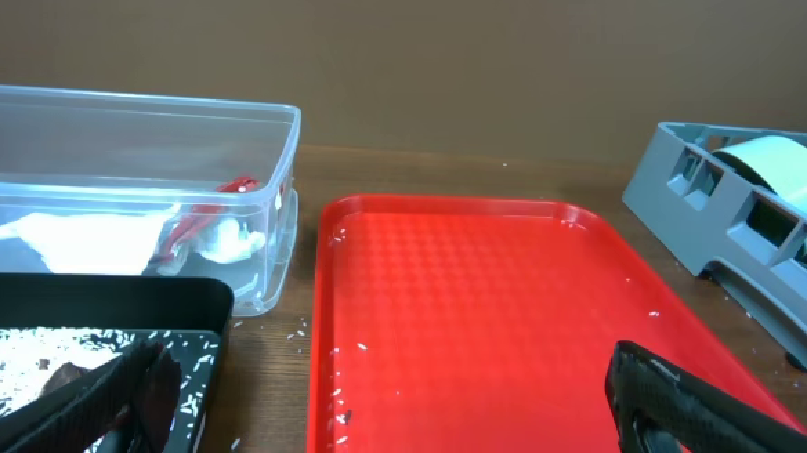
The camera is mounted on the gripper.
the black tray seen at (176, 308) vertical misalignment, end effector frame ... down: 12.2 cm
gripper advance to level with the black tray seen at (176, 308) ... 16.8 cm
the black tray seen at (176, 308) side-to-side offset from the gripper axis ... left: 14.6 cm
